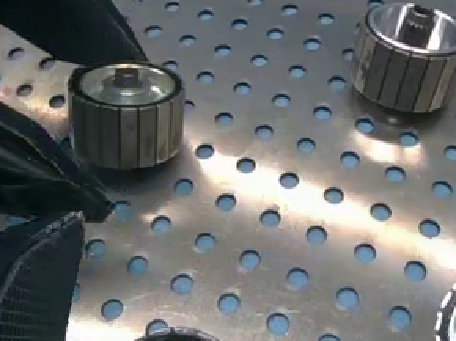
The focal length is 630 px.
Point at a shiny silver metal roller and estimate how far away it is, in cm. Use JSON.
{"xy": [411, 49], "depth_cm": 20.6}
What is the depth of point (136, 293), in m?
0.193
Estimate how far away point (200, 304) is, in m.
0.190
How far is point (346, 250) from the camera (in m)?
0.197
